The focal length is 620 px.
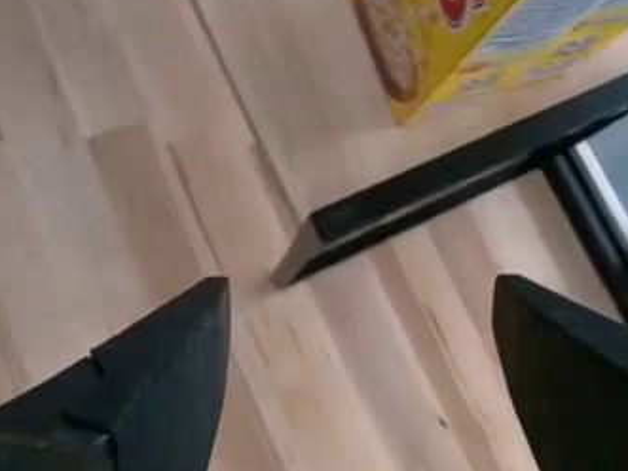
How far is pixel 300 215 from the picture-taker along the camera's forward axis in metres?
0.247

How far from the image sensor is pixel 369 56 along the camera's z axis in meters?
0.263

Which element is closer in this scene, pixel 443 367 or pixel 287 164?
pixel 287 164

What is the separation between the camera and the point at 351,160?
0.832 ft

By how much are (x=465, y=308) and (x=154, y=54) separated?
26.6 cm

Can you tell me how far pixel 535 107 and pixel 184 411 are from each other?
23.4 cm

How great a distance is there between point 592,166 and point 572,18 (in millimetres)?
268

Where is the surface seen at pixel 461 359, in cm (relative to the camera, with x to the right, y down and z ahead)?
(9.5, 7.9, 39.9)

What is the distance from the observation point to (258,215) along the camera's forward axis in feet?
1.294

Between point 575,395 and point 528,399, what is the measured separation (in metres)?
0.014

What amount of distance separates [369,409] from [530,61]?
23.7 centimetres

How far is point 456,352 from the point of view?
399 millimetres

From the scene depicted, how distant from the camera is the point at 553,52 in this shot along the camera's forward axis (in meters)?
0.222

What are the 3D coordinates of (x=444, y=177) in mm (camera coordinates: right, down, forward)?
(48, -22, 225)

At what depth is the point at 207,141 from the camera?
0.398m

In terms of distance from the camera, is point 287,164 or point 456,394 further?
point 456,394

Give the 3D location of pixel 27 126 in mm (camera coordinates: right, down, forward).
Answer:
(-180, -69, 380)

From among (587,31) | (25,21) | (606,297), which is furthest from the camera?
(606,297)

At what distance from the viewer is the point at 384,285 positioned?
399 millimetres

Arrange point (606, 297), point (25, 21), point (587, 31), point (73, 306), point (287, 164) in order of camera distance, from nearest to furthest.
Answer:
point (587, 31), point (287, 164), point (73, 306), point (25, 21), point (606, 297)

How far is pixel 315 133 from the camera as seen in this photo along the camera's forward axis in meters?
0.253

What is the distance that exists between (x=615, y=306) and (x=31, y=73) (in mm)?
418

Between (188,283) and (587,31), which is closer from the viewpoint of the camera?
(587,31)
